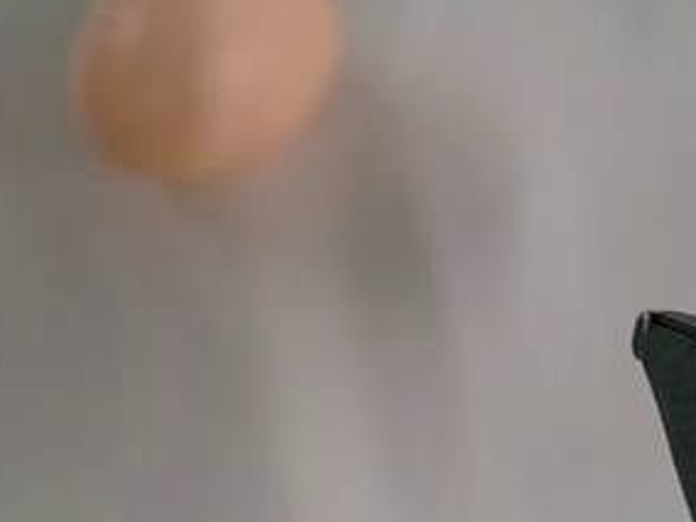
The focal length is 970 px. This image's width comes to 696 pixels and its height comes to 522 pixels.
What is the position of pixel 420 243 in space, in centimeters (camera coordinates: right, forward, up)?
(1.2, 16.6, 0.3)

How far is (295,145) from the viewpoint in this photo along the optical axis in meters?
0.173

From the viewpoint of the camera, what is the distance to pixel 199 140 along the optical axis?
5.98 inches

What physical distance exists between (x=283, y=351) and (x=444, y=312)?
27mm

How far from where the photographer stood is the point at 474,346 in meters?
0.159

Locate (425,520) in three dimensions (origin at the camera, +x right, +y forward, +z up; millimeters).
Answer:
(12, 148, -40)

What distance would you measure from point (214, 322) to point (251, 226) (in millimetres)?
18

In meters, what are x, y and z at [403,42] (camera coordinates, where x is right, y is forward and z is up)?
(0.010, 0.181, 0.040)

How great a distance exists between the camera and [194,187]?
0.170 meters

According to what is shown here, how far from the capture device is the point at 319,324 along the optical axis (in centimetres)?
16.0

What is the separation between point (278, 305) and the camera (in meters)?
0.161

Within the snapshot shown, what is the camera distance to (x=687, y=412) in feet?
0.324

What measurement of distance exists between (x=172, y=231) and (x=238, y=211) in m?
0.012

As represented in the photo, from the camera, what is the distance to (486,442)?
15.2 cm

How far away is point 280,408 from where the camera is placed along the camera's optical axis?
155 millimetres

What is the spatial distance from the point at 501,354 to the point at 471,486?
0.072 feet

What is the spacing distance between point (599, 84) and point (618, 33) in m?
0.012
